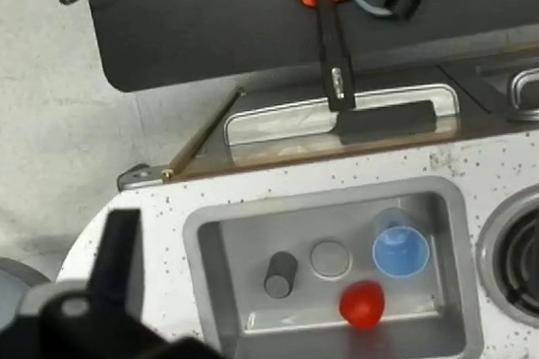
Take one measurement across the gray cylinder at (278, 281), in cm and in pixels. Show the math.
True size: about 5.1 cm
Edges: (274, 298), (287, 251)
Size in the image = sqrt((287 - 274)^2 + (298 - 251)^2) = 49 px
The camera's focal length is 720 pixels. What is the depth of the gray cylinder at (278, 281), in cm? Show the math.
Depth = focal length * true size / size in the image = 720 * 5.1 / 49 = 74.9 cm
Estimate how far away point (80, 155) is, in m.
1.310
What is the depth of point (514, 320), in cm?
62.6
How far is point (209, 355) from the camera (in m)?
0.095
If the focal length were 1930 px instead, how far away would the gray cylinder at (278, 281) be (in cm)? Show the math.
Depth = focal length * true size / size in the image = 1930 * 5.1 / 49 = 200.9 cm
